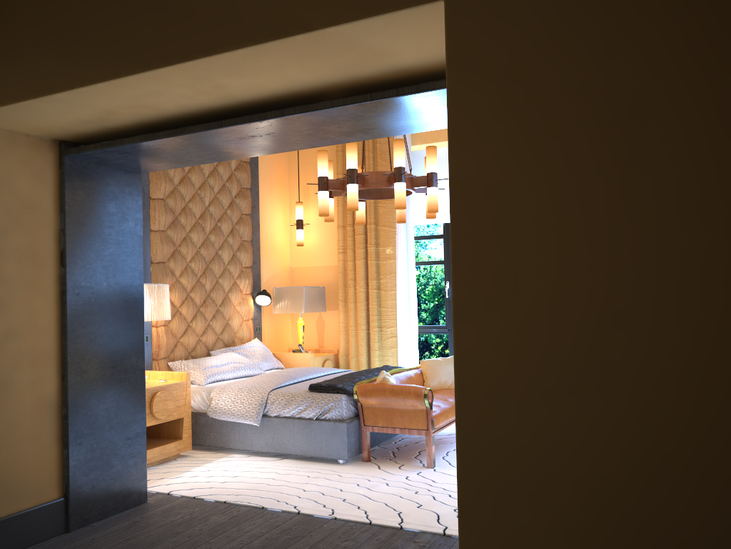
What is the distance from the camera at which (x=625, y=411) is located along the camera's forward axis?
1763mm

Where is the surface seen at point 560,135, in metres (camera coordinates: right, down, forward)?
(0.57, -0.44, 1.85)

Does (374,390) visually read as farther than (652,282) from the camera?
Yes

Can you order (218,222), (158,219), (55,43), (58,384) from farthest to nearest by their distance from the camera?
(218,222) > (158,219) > (58,384) > (55,43)

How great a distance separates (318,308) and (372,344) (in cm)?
76

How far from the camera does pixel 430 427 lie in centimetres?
466

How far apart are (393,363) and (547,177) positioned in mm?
5425

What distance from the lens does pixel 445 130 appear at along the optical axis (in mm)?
7048

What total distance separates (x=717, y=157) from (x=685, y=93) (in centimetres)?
19

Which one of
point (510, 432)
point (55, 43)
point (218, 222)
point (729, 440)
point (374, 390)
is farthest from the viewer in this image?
point (218, 222)

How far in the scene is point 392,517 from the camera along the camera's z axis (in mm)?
3630

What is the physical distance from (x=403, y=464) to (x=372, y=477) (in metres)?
0.42

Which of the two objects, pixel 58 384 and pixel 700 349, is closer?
pixel 700 349

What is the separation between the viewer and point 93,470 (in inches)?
145

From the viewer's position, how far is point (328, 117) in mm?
2952

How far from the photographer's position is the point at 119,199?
3.92 meters

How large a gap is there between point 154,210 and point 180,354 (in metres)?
1.36

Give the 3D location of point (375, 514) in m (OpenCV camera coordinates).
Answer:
(0.06, 1.32, 3.69)

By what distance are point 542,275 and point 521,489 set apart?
0.64 metres

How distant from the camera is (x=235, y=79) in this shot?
8.78ft

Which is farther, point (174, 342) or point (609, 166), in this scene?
point (174, 342)

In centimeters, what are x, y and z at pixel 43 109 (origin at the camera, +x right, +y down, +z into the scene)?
(-153, -85, 302)

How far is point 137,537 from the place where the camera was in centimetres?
344
